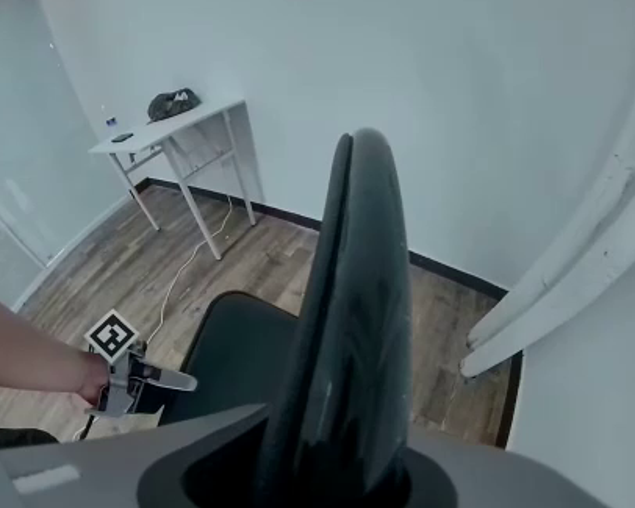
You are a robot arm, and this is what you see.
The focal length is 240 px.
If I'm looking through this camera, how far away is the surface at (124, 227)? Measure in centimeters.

I'd say 189.8 cm.

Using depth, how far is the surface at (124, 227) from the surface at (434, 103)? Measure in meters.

Approximately 2.539 m.

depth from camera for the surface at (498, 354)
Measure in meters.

The camera is 0.672 m from the surface at (498, 354).

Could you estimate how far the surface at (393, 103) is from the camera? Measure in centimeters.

Somewhere near 85.9 cm.

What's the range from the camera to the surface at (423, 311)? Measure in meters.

The camera is 1.084 m from the surface at (423, 311).

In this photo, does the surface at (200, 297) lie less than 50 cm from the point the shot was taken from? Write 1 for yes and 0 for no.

0

